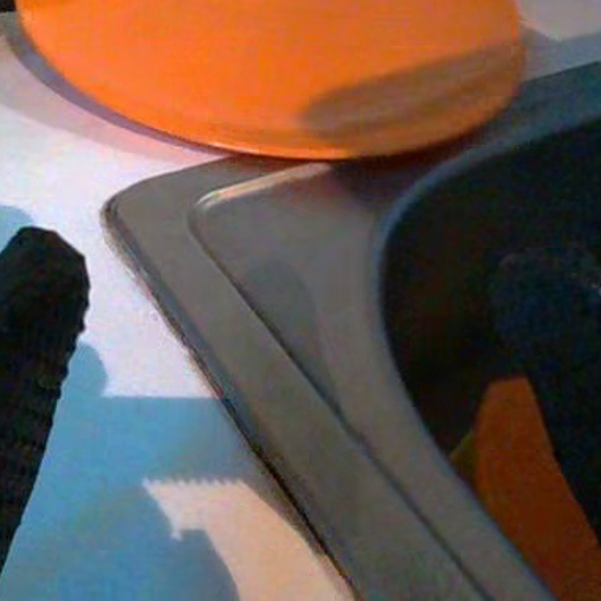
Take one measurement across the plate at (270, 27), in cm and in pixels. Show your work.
Actual size ~ 23.5 cm
Edges: (36, 51), (515, 3)
Size in pixels = sqrt((515 - 36)**2 + (51 - 3)**2) = 481 px
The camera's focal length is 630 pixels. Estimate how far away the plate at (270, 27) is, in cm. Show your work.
Depth = focal length * actual size / size in pixels = 630 * 23.5 / 481 = 30.8 cm
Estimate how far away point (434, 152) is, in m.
0.252
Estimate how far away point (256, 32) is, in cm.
29.7
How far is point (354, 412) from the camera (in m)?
0.150
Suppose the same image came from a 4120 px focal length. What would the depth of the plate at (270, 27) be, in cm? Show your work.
Depth = focal length * actual size / size in pixels = 4120 * 23.5 / 481 = 201.3 cm
